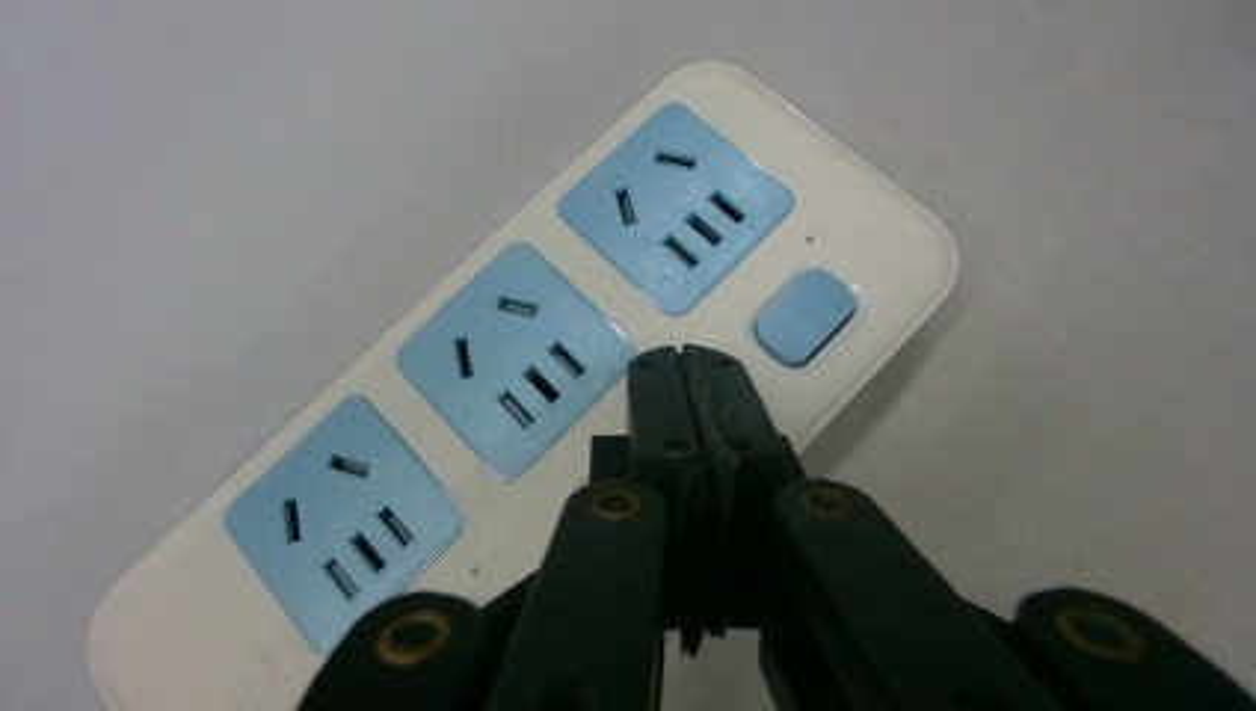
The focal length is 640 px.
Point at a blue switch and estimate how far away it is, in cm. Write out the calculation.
Pixel: (804, 315)
Endpoints: (768, 351), (837, 281)
Size in the image = √((837 − 768)² + (351 − 281)²) = 98 px
Physical size ≈ 1.8 cm
Depth = focal length × physical size ÷ size in the image = 640 × 1.8 ÷ 98 = 11.8 cm
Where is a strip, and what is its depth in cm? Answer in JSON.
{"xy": [510, 356], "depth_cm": 12.0}
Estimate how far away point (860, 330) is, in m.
0.116
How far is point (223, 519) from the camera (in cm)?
11.7
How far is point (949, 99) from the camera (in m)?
0.161
